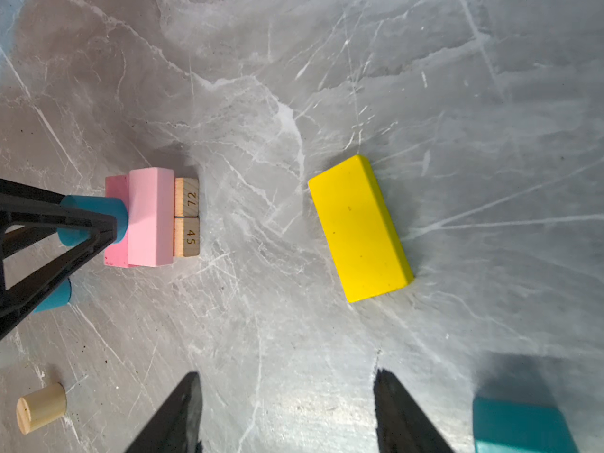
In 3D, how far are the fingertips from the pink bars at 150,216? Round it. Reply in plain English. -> My estimate: 6 inches.
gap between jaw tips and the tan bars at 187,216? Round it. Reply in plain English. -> About 6 inches straight-line.
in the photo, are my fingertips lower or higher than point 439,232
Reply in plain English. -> The fingertips are lower in the photo.
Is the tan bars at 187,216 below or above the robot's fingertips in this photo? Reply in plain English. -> The tan bars at 187,216 appears above the robot's fingertips in the photo.
